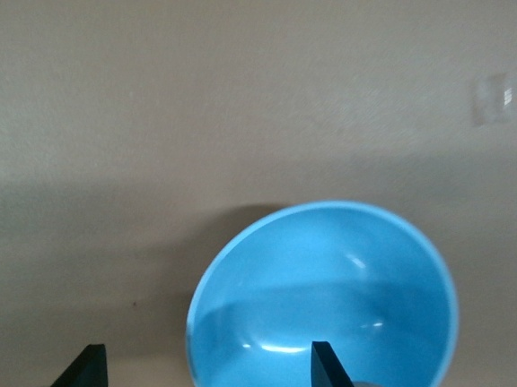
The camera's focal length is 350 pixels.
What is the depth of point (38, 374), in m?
0.222
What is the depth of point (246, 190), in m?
0.212
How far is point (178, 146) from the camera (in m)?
0.205
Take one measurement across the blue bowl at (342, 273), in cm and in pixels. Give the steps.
Real size ≈ 13.4 cm
Edges: (187, 335), (454, 292)
Size in pixels = √((454 − 187)² + (335 − 292)²) = 270 px
